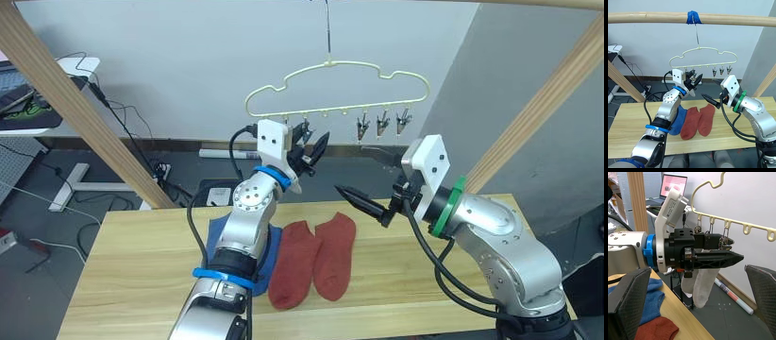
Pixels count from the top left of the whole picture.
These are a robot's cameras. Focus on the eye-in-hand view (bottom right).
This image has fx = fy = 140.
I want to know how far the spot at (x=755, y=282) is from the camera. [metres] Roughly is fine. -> 0.10 m
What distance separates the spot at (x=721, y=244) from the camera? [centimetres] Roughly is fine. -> 23 cm
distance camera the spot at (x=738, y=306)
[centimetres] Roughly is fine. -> 119 cm
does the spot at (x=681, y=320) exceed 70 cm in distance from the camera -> no
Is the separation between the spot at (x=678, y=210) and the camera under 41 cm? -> yes
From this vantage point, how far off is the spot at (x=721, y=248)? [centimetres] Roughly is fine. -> 23 cm
